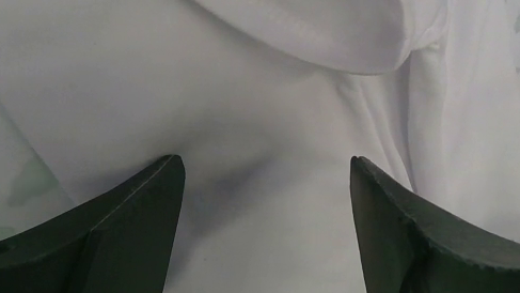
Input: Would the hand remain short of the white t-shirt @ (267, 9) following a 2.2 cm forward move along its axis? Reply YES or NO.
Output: YES.
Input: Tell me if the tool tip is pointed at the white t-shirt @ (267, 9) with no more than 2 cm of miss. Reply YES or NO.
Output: NO.
